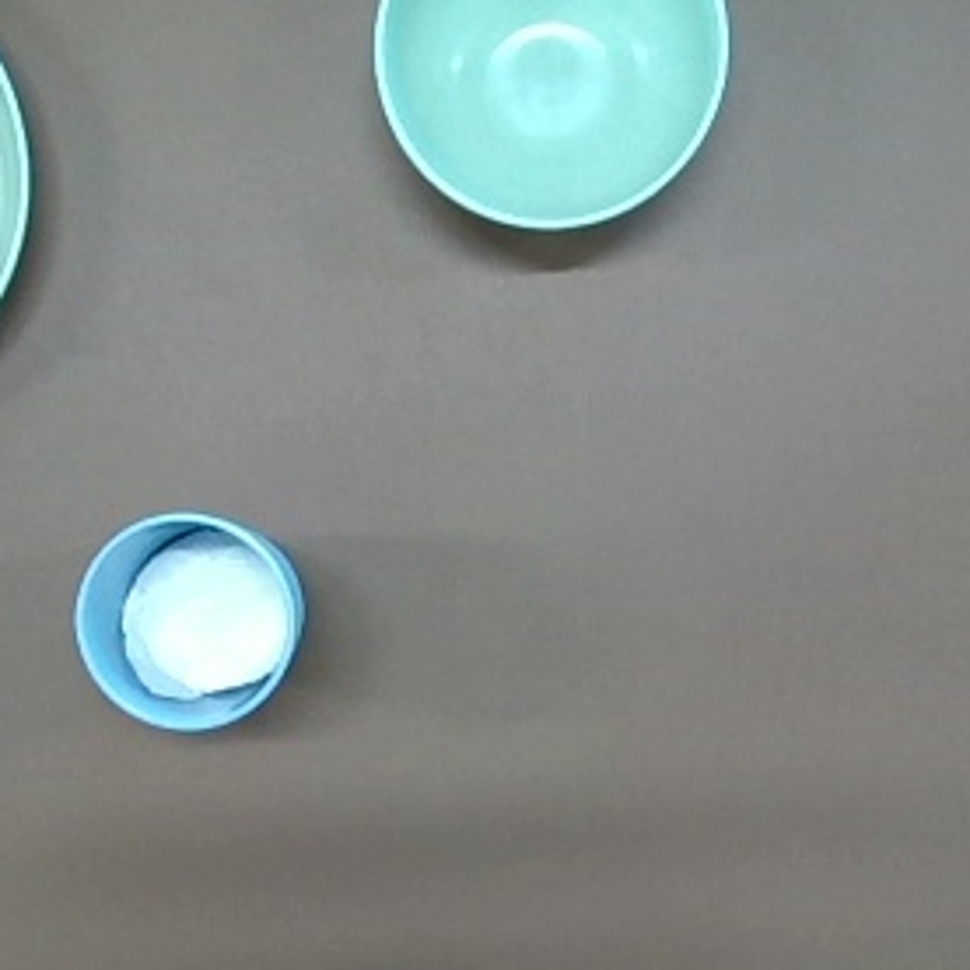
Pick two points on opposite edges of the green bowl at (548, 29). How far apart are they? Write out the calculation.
Real size ≈ 13.7 cm
Edge pixels: (376, 47), (726, 47)
Apparent size = 726 − 376 = 350 px
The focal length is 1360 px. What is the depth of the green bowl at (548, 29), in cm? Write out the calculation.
Depth = focal length × real size / apparent size = 1360 × 13.7 / 350 = 53.2 cm
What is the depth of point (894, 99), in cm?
56.6
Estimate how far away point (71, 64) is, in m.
0.564
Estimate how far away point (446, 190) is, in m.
0.524
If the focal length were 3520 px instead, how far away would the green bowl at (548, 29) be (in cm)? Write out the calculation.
Depth = focal length × real size / apparent size = 3520 × 13.7 / 350 = 137.8 cm
